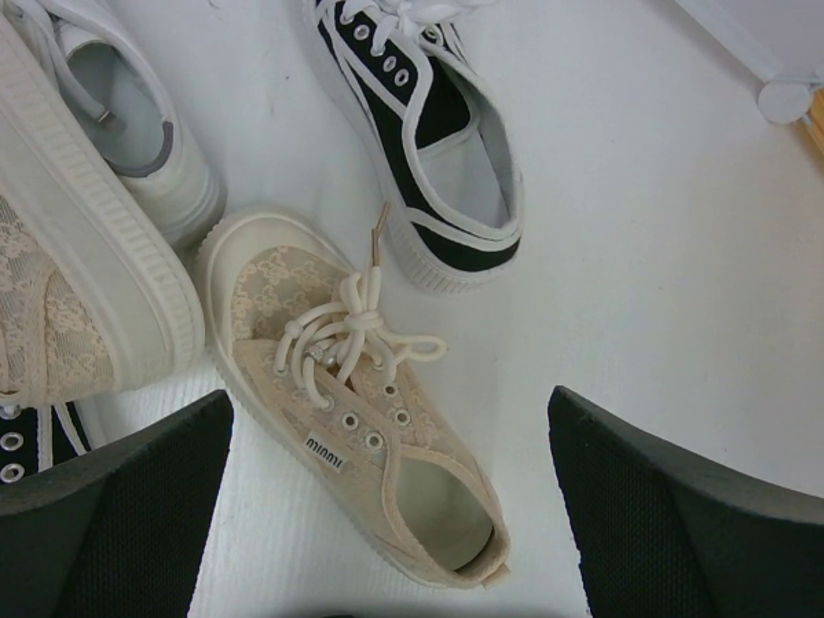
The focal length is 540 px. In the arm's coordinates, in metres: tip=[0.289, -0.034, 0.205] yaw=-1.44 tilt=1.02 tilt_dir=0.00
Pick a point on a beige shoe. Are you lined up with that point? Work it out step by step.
Beige shoe: at (311, 358)
Where the gripper would land if it went straight down: (336, 401)
Offset right in the image ≈ -0.013 m
Offset up in the image ≈ 0.022 m
Image right, in the arm's axes = (cos(yaw), sin(yaw)) = (cos(-1.44), sin(-1.44)) = (0.130, -0.991)
Image up, in the arm's axes = (-sin(yaw), cos(yaw)) = (0.991, 0.130)
Move = offset right * image right + offset up * image up = -0.013 * (0.130, -0.991) + 0.022 * (0.991, 0.130) = (0.020, 0.016) m
Target = tip + move = (0.289, -0.034) + (0.020, 0.016) = (0.309, -0.018) m
Length of the move = sqrt(0.020^2 + 0.016^2) = 0.026 m
Lined up (within 0.02 m)? 0.026 >= 0.02, so no
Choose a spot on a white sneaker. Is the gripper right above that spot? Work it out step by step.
White sneaker: at (85, 51)
Where the gripper would land if it went straight down: (336, 401)
Offset right in the image ≈ -0.133 m
Offset up in the image ≈ 0.182 m
Image right, in the arm's axes = (cos(yaw), sin(yaw)) = (cos(-1.44), sin(-1.44)) = (0.130, -0.991)
Image up, in the arm's axes = (-sin(yaw), cos(yaw)) = (0.991, 0.130)
Move = offset right * image right + offset up * image up = -0.133 * (0.130, -0.991) + 0.182 * (0.991, 0.130) = (0.163, 0.155) m
Target = tip + move = (0.289, -0.034) + (0.163, 0.155) = (0.452, 0.121) m
Length of the move = sqrt(0.163^2 + 0.155^2) = 0.225 m
Lined up (within 0.02 m)? 0.225 >= 0.02, so no
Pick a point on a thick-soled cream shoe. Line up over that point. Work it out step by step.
Thick-soled cream shoe: at (85, 306)
Where the gripper would land if it went straight down: (336, 401)
Offset right in the image ≈ -0.108 m
Offset up in the image ≈ 0.038 m
Image right, in the arm's axes = (cos(yaw), sin(yaw)) = (cos(-1.44), sin(-1.44)) = (0.130, -0.991)
Image up, in the arm's axes = (-sin(yaw), cos(yaw)) = (0.991, 0.130)
Move = offset right * image right + offset up * image up = -0.108 * (0.130, -0.991) + 0.038 * (0.991, 0.130) = (0.024, 0.112) m
Target = tip + move = (0.289, -0.034) + (0.024, 0.112) = (0.313, 0.078) m
Length of the move = sqrt(0.024^2 + 0.112^2) = 0.115 m
Lined up before the move (within 0.02 m)? 0.115 >= 0.02, so no
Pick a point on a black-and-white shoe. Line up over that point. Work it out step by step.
Black-and-white shoe: at (388, 61)
Where the gripper would land if it went straight down: (336, 401)
Offset right in the image ≈ 0.022 m
Offset up in the image ≈ 0.179 m
Image right, in the arm's axes = (cos(yaw), sin(yaw)) = (cos(-1.44), sin(-1.44)) = (0.130, -0.991)
Image up, in the arm's axes = (-sin(yaw), cos(yaw)) = (0.991, 0.130)
Move = offset right * image right + offset up * image up = 0.022 * (0.130, -0.991) + 0.179 * (0.991, 0.130) = (0.180, 0.001) m
Target = tip + move = (0.289, -0.034) + (0.180, 0.001) = (0.469, -0.033) m
Length of the move = sqrt(0.180^2 + 0.001^2) = 0.180 m
Lined up before the move (within 0.02 m)? 0.180 >= 0.02, so no
